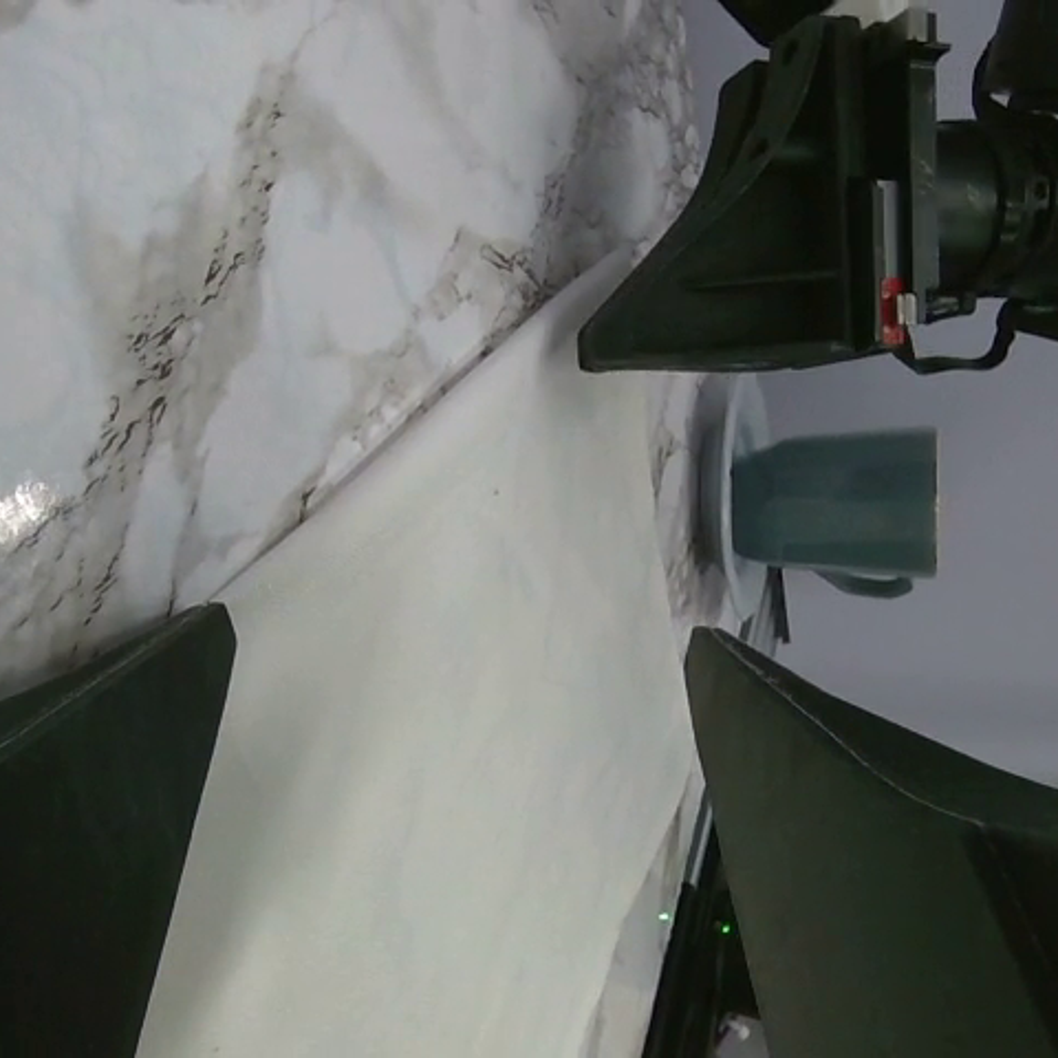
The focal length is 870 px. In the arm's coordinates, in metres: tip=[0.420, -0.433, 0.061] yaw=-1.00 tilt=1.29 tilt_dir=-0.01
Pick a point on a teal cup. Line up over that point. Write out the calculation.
Teal cup: pixel (843, 508)
Going straight down, the gripper lands at: (265, 641)
Offset right in the picture ≈ 0.374 m
Offset up in the picture ≈ 0.052 m
Picture right, in the arm's axes = (cos(yaw), sin(yaw)) = (cos(-1.00), sin(-1.00)) = (0.540, -0.841)
Picture up, in the arm's axes = (-sin(yaw), cos(yaw)) = (0.841, 0.540)
Move = offset right · picture right + offset up · picture up = 0.374 · (0.540, -0.841) + 0.052 · (0.841, 0.540) = (0.246, -0.286) m
Target = tip + move = (0.420, -0.433) + (0.246, -0.286) = (0.666, -0.719) m
Distance to move = √(0.246² + (-0.286)²) = 0.377 m
Lined up before the move (within 0.02 m)? 0.377 ≥ 0.02, so no
